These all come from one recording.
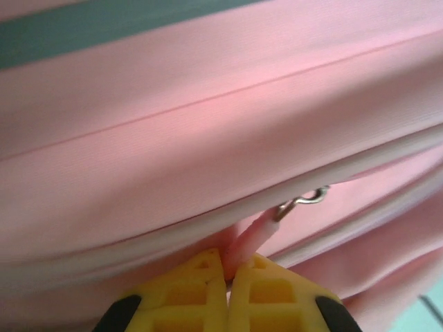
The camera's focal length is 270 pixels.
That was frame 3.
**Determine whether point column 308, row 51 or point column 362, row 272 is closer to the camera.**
Point column 308, row 51.

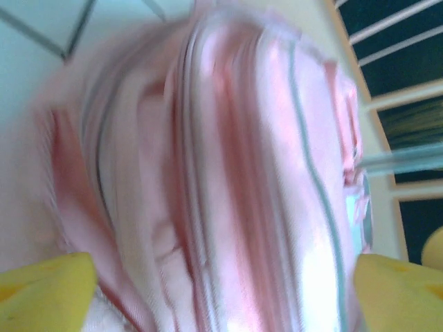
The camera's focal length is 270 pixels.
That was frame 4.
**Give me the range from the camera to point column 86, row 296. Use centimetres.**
8.9 cm.

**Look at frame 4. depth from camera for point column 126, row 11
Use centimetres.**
21.8 cm.

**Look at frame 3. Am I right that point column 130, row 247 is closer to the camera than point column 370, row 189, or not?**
Yes.

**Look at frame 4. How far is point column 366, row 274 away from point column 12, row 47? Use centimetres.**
20.1 cm.

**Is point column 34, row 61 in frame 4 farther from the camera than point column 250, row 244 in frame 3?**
Yes.

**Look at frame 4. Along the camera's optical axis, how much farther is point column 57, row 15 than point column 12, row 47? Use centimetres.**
2.3 cm.

